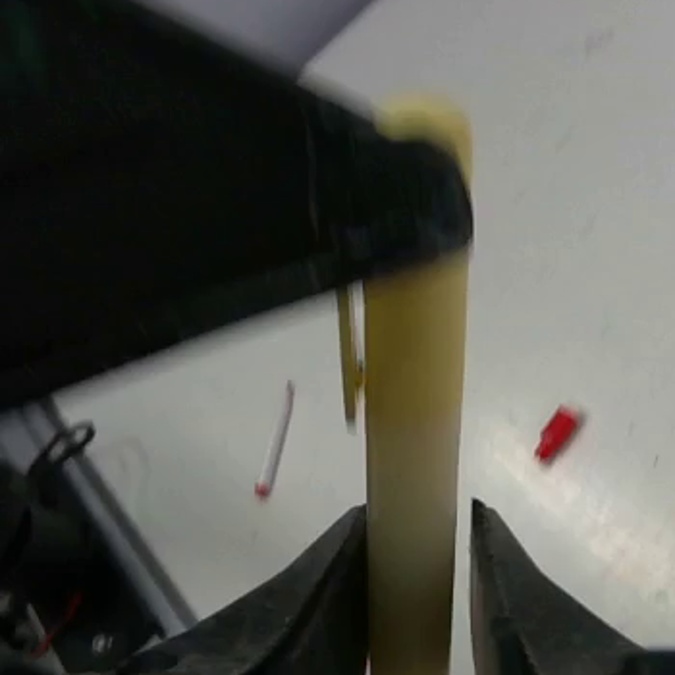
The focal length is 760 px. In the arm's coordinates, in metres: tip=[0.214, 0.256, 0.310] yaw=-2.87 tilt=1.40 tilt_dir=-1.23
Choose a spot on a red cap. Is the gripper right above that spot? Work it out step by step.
Red cap: pixel (558, 432)
Spot straight below the gripper: (419, 523)
Error right in the image: about -0.027 m (measured in the arm's xy plane; from this camera angle, the point appears right of the landing spot)
Error up in the image: about 0.169 m
Image right, in the arm's axes = (cos(yaw), sin(yaw)) = (cos(-2.87), sin(-2.87)) = (-0.963, -0.268)
Image up, in the arm's axes = (-sin(yaw), cos(yaw)) = (0.268, -0.963)
Move = error right * image right + error up * image up = -0.027 * (-0.963, -0.268) + 0.169 * (0.268, -0.963) = (0.071, -0.156) m
Target = tip + move = (0.214, 0.256) + (0.071, -0.156) = (0.285, 0.100) m
Length of the move = sqrt(0.071^2 + (-0.156)^2) = 0.171 m
Lined up (within 0.02 m)? 0.171 >= 0.02, so no
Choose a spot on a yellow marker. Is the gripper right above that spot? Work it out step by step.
Yellow marker: pixel (415, 436)
Spot straight below the gripper: (419, 523)
Error right in the image: about 0.016 m
Error up in the image: about -0.003 m
Image right, in the arm's axes = (cos(yaw), sin(yaw)) = (cos(-2.87), sin(-2.87)) = (-0.963, -0.268)
Image up, in the arm's axes = (-sin(yaw), cos(yaw)) = (0.268, -0.963)
Move = error right * image right + error up * image up = 0.016 * (-0.963, -0.268) + (-0.003) * (0.268, -0.963) = (-0.016, -0.001) m
Target = tip + move = (0.214, 0.256) + (-0.016, -0.001) = (0.198, 0.255) m
Length of the move = sqrt((-0.016)^2 + (-0.001)^2) = 0.016 m
Lined up (within 0.02 m)? 0.016 < 0.02, so yes
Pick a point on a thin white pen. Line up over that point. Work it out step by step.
Thin white pen: pixel (274, 440)
Spot straight below the gripper: (419, 523)
Error right in the image: about -0.234 m
Error up in the image: about 0.204 m
Image right, in the arm's axes = (cos(yaw), sin(yaw)) = (cos(-2.87), sin(-2.87)) = (-0.963, -0.268)
Image up, in the arm's axes = (-sin(yaw), cos(yaw)) = (0.268, -0.963)
Move = error right * image right + error up * image up = -0.234 * (-0.963, -0.268) + 0.204 * (0.268, -0.963) = (0.280, -0.134) m
Target = tip + move = (0.214, 0.256) + (0.280, -0.134) = (0.494, 0.122) m
Length of the move = sqrt(0.280^2 + (-0.134)^2) = 0.310 m
Lined up before moving (within 0.02 m)? 0.310 >= 0.02, so no
